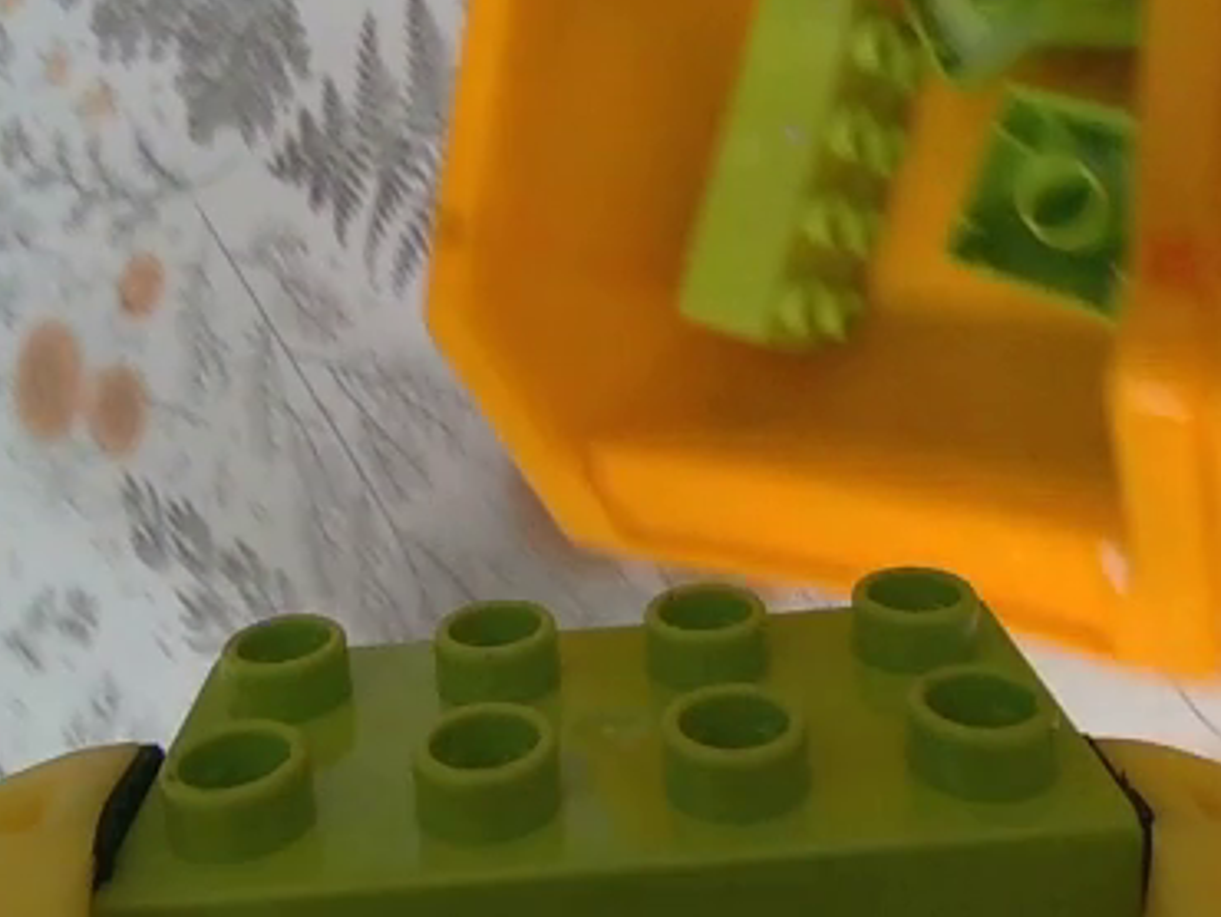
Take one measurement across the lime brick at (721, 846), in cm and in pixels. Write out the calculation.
Real span ~ 5.9 cm
Edges: (101, 896), (1137, 814)
Span in pixels = sqrt((1137 - 101)**2 + (896 - 814)**2) = 1039 px
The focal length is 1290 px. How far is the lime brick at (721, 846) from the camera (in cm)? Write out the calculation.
Depth = focal length * real span / span in pixels = 1290 * 5.9 / 1039 = 7.3 cm
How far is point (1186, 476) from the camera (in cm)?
15.3
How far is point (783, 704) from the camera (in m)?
0.077
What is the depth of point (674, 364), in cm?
25.7
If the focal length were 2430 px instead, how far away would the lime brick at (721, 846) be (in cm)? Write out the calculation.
Depth = focal length * real span / span in pixels = 2430 * 5.9 / 1039 = 13.8 cm
